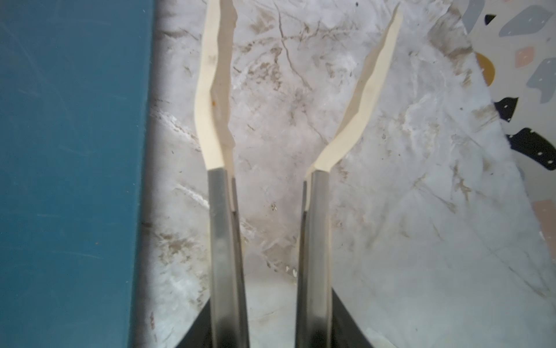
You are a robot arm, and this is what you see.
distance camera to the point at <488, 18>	10 in
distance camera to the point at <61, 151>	6 in
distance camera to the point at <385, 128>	7 in
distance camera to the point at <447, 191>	6 in
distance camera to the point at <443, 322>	6 in
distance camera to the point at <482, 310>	6 in
